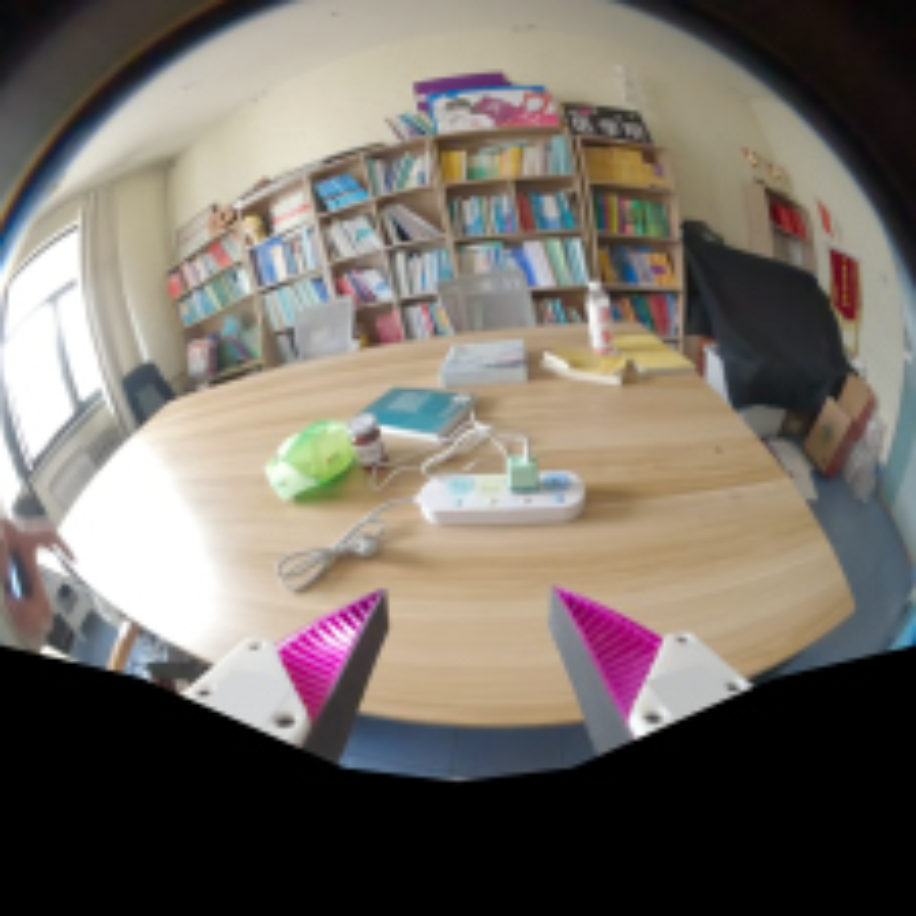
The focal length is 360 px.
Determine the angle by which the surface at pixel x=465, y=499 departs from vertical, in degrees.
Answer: 86 degrees
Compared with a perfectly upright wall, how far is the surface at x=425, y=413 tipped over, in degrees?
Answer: 89 degrees
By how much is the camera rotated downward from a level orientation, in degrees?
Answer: 35 degrees
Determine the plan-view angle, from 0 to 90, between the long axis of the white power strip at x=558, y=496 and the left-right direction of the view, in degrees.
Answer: 5 degrees
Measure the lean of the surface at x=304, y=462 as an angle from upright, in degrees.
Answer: 45 degrees
